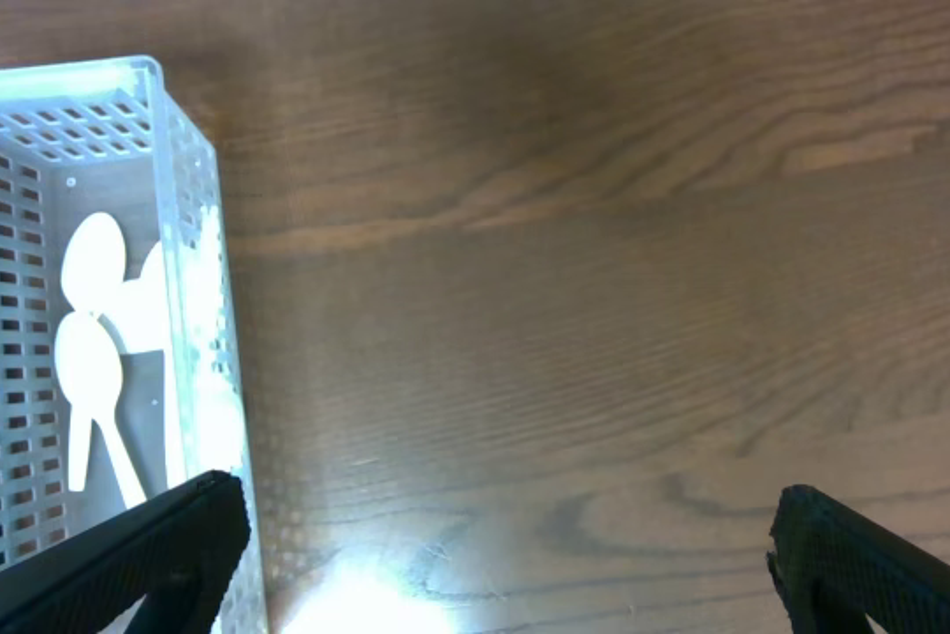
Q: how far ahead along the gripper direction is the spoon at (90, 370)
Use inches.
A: 8.7 in
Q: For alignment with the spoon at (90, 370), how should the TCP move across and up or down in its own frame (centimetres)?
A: 25.1 cm to the left, then 10.1 cm down
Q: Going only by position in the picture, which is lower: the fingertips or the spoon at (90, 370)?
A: the fingertips
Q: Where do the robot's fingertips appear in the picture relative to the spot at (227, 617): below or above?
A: above
